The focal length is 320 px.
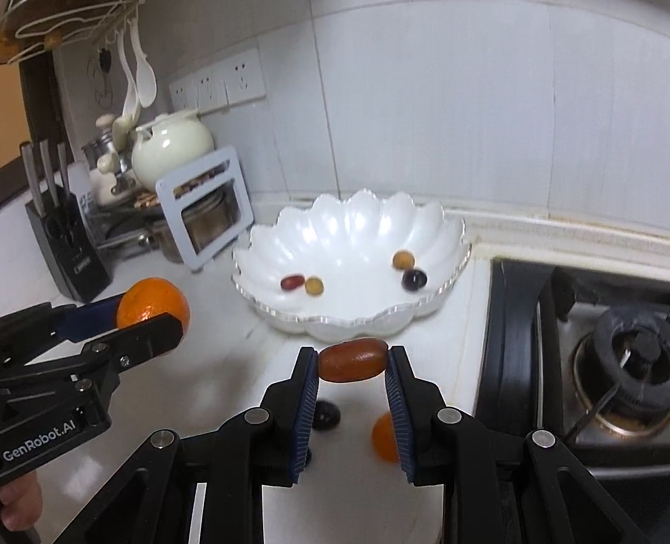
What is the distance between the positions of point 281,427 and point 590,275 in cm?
43.8

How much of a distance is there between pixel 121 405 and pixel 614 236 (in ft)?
2.277

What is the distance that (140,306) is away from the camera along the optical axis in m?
0.142

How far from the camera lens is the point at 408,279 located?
1.186ft

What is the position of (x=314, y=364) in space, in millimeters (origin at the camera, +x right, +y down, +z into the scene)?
(-8, 33, 110)

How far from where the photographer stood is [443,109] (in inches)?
14.88

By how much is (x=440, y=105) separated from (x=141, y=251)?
2.182 ft

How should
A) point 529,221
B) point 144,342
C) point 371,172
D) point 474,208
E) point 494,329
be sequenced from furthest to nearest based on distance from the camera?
point 371,172 > point 474,208 > point 529,221 > point 494,329 > point 144,342

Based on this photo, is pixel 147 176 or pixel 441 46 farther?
pixel 147 176

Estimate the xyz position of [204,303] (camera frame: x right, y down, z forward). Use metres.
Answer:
(-0.187, 0.045, 0.430)

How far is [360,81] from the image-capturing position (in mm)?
401

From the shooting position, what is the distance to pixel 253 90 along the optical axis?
18.57 inches

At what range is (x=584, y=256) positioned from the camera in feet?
1.216

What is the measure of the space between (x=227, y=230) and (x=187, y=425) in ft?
1.243

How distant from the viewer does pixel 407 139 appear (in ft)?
1.398

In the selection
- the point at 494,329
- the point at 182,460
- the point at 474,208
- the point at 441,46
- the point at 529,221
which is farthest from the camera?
the point at 474,208

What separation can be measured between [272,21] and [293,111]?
0.163 meters

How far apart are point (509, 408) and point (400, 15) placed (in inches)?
18.65

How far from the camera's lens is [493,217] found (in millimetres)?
421

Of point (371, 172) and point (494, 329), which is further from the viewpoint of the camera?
point (371, 172)

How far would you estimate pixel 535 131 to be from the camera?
334 millimetres

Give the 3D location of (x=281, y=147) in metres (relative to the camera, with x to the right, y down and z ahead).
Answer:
(-0.094, -0.216, 0.524)

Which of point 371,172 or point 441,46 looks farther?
point 371,172
